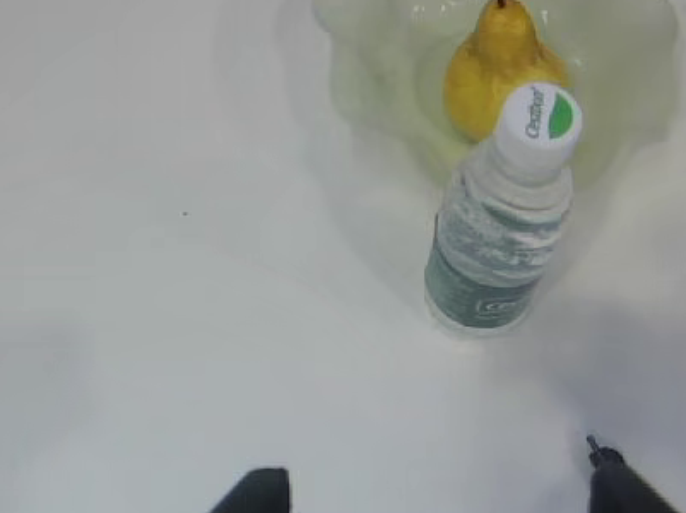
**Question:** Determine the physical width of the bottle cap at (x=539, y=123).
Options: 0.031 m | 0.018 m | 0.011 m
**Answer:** 0.031 m

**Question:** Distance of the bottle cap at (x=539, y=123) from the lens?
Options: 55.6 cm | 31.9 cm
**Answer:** 31.9 cm

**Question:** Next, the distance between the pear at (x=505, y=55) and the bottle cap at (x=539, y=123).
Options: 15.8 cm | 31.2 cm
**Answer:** 15.8 cm

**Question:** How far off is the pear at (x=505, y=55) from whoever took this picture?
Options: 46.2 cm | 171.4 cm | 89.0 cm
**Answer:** 46.2 cm

